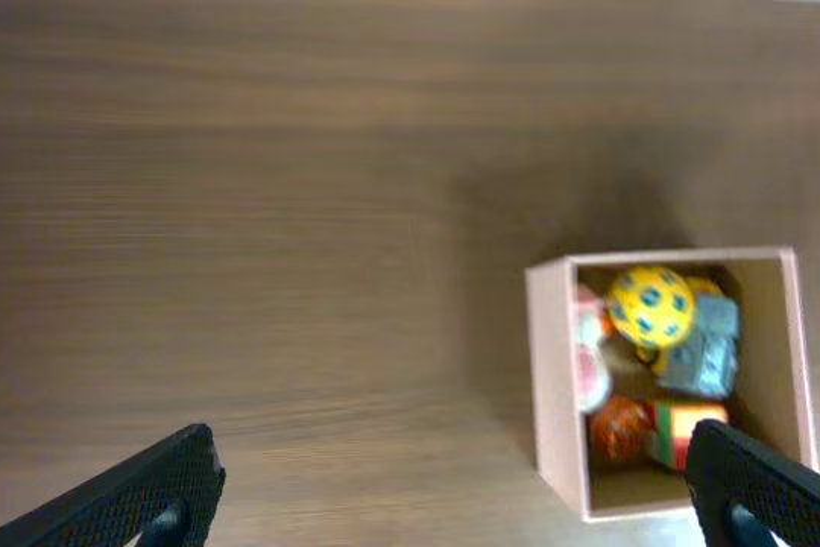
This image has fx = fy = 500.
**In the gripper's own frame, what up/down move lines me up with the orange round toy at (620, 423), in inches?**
Down: 9.4 inches.

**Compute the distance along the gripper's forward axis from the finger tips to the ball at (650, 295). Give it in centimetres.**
About 26.2 centimetres.

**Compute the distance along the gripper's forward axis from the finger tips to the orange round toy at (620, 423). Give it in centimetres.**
About 26.5 centimetres.

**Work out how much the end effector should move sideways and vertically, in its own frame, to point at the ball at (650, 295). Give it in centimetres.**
Right: 14.6 centimetres; down: 10.8 centimetres.

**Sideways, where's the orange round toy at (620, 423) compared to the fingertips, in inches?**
Right: 5.6 inches.

